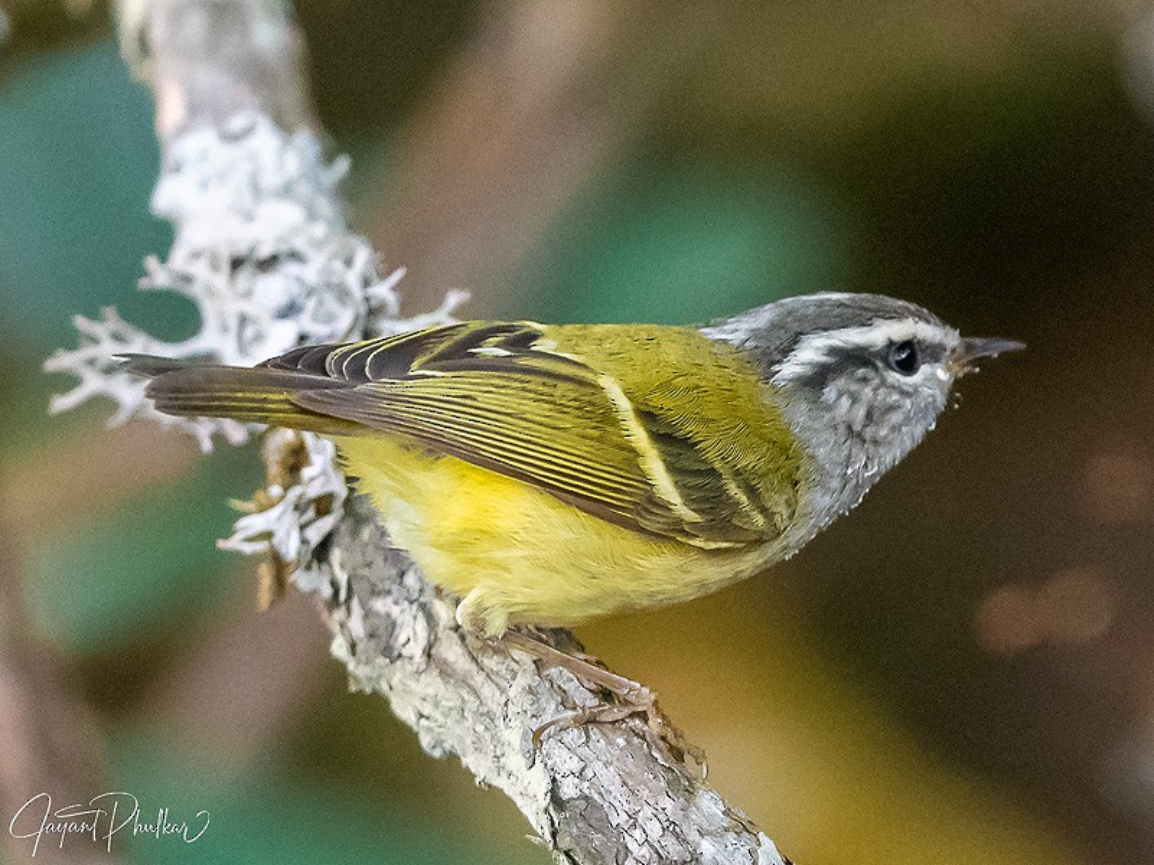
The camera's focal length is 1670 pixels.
Measured in 3D, the distance from the point at (996, 554) to the ashy-throated warbler at (603, 438) is 5 cm.
A string stretched from the point at (1111, 290) to the white lichen at (248, 299) would measure 9 cm.
The white lichen at (248, 299) is at a depth of 18 cm.
The distance between the lens and the point at (1108, 518) is 18 cm.
The camera's distance to the point at (843, 570) comes out to 19 cm.
